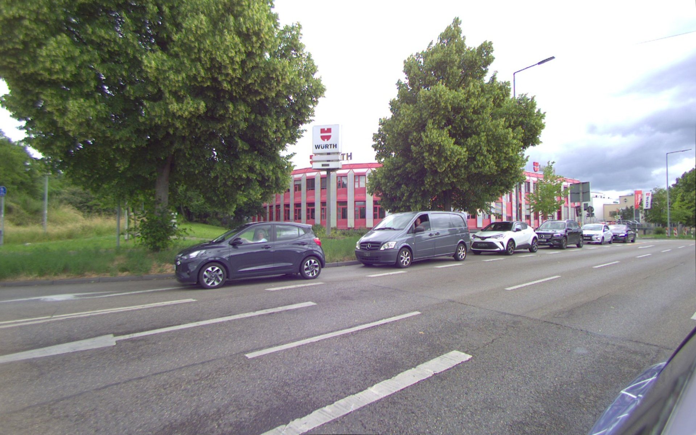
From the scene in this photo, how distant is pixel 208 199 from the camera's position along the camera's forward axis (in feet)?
47.2

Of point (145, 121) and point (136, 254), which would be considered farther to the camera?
point (136, 254)

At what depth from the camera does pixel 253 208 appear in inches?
1754

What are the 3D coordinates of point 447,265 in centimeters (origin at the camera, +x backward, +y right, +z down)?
(-1132, 329, 158)

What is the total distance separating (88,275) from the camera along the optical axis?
971 cm

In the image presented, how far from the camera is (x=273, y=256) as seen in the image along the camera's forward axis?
8.67 m

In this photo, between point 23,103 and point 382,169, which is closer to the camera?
point 23,103

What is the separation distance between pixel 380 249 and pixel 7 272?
10.0 metres

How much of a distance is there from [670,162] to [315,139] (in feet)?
166

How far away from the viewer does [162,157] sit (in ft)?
39.1

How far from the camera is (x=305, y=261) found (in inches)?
359

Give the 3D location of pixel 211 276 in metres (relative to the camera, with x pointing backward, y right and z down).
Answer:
(-7.90, -2.89, 1.33)

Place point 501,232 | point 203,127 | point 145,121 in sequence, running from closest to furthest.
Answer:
point 203,127, point 145,121, point 501,232

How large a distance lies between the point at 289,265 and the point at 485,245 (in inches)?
425

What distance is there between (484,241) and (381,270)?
24.7 feet

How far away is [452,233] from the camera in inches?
514

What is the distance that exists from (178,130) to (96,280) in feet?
14.3

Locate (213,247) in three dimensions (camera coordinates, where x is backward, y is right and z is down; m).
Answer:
(-8.07, -2.92, 0.72)

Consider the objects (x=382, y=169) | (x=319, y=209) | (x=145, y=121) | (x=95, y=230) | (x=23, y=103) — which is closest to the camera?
(x=145, y=121)

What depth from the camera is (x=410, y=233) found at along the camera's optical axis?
38.5ft

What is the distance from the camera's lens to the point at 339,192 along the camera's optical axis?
41.0m

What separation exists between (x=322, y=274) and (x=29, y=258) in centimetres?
821
